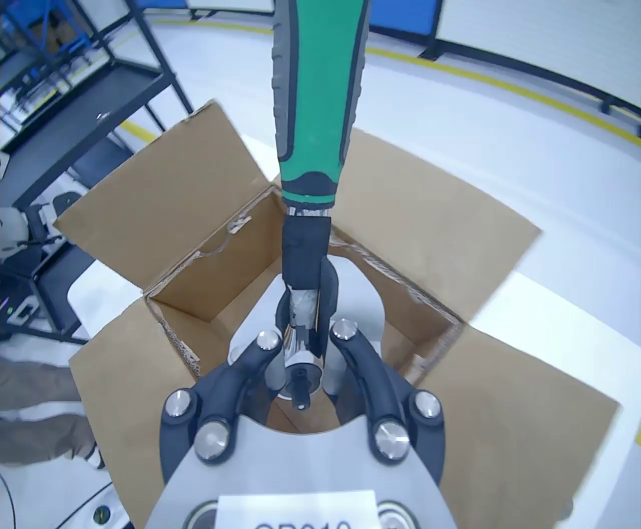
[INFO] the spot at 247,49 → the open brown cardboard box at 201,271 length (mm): 2501
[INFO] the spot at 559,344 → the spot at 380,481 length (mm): 477
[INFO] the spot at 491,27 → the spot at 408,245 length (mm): 2086
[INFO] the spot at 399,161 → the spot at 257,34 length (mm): 2708
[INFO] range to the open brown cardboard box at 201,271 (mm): 355
